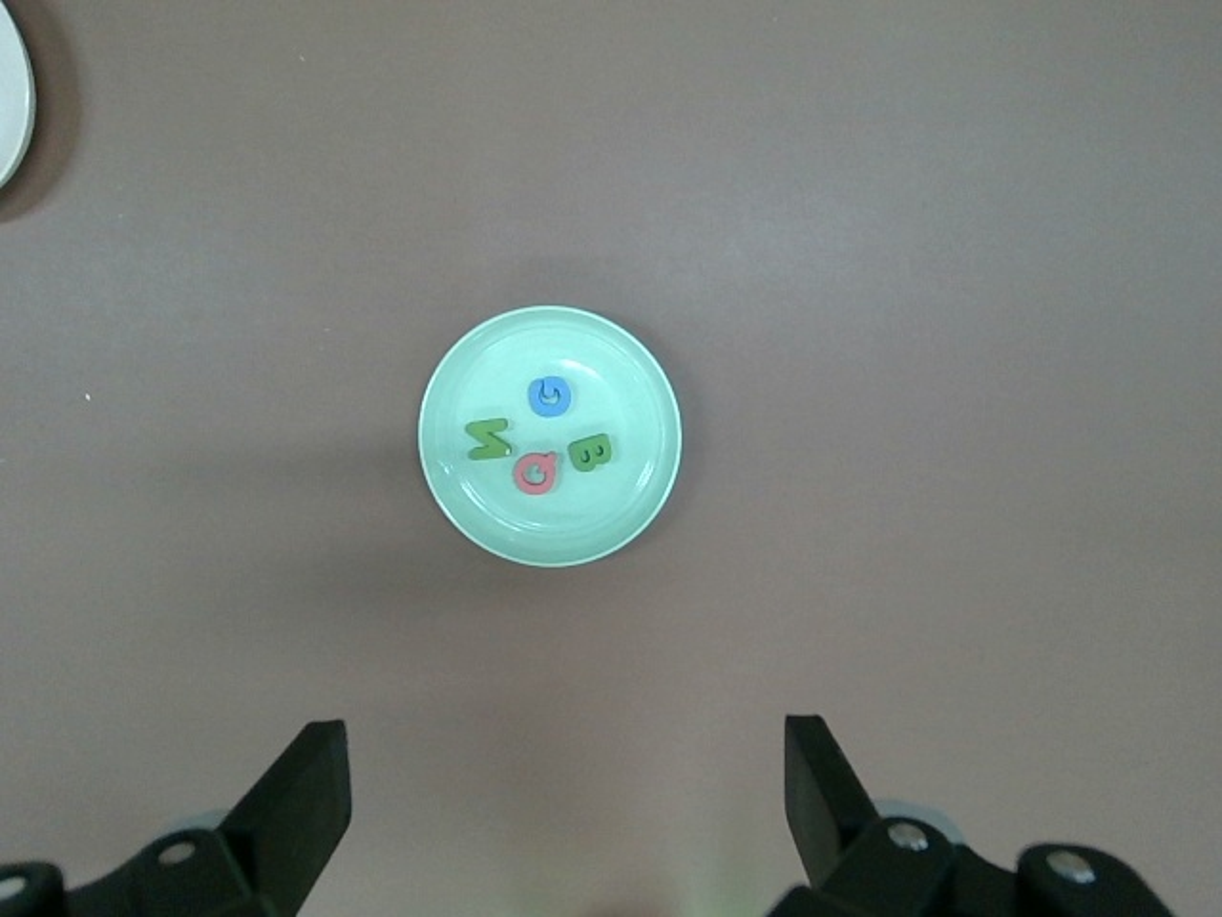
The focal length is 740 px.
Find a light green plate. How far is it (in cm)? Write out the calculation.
Location: (548, 411)
Opposite edges: (456, 343), (643, 529)
Apparent size = √((643 - 456)² + (529 - 343)²) = 264 px
Actual size ≈ 20.0 cm
Distance = focal length × actual size / apparent size = 740 × 20.0 / 264 = 56.1 cm
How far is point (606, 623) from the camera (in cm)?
61.2
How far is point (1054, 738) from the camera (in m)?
0.62
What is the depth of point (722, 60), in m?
0.53
